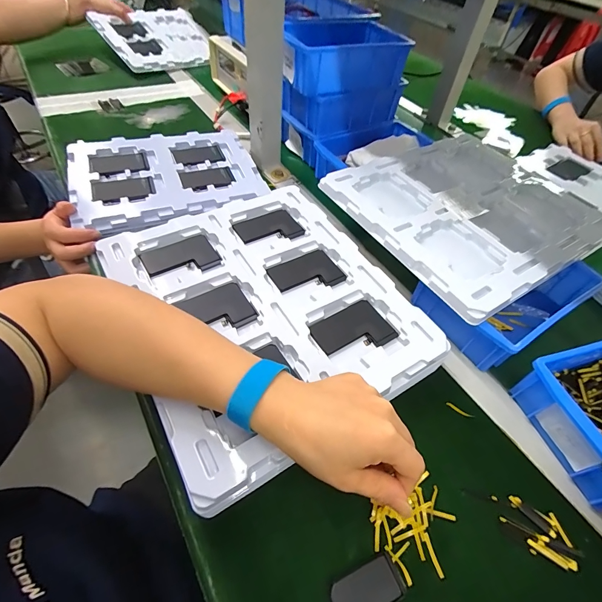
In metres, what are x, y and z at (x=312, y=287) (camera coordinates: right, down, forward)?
(0.014, -0.015, 0.394)

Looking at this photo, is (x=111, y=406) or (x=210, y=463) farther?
(x=111, y=406)

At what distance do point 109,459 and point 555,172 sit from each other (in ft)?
4.328

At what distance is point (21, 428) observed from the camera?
0.796ft

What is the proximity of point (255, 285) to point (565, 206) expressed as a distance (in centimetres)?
46.5

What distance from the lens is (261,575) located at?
25.6 centimetres

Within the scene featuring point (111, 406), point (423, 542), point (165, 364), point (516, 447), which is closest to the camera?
point (165, 364)

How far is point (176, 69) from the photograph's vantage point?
2.698ft

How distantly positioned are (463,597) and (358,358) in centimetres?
20.0

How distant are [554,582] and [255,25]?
732 mm

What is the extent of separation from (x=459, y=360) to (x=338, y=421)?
0.731ft

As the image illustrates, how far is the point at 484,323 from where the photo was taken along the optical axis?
1.145 ft

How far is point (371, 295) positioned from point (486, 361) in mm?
145

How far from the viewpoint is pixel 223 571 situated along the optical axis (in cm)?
25.6

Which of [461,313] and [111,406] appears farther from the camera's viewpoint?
[111,406]

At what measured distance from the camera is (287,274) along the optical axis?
0.402m

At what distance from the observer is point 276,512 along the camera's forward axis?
0.930 feet

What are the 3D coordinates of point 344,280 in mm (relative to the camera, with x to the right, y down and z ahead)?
(53, -25, 403)

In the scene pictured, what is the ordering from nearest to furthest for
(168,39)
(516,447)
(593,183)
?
(516,447), (593,183), (168,39)

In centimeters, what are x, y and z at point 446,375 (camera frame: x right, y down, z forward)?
(16.4, 8.4, 38.0)

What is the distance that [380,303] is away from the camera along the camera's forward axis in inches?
15.04

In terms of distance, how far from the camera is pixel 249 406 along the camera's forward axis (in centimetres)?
23.9

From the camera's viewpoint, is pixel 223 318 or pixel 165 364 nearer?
pixel 165 364
